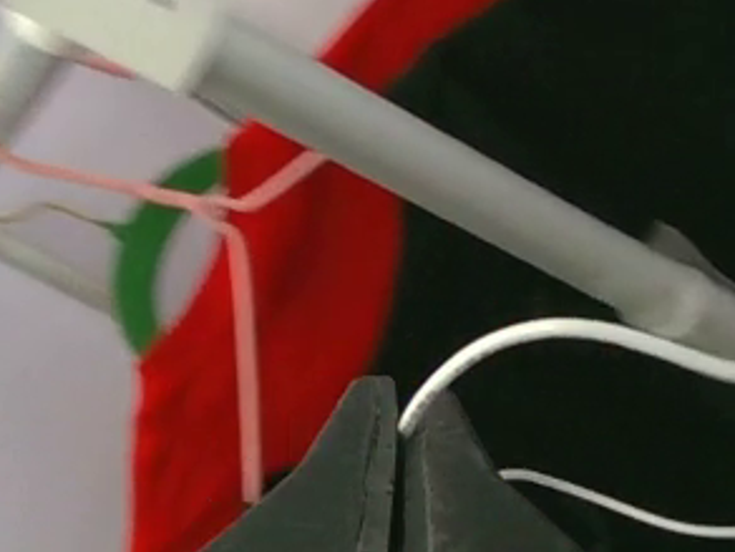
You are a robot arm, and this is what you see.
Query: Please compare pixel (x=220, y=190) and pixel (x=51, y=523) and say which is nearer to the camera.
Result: Pixel (x=220, y=190)
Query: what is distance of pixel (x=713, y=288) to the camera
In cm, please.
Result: About 30.9 centimeters
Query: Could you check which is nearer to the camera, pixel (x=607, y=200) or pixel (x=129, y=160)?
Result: Pixel (x=607, y=200)
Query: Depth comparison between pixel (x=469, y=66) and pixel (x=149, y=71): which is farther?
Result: Pixel (x=469, y=66)
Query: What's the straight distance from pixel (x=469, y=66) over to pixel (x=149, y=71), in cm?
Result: About 14.1 centimeters
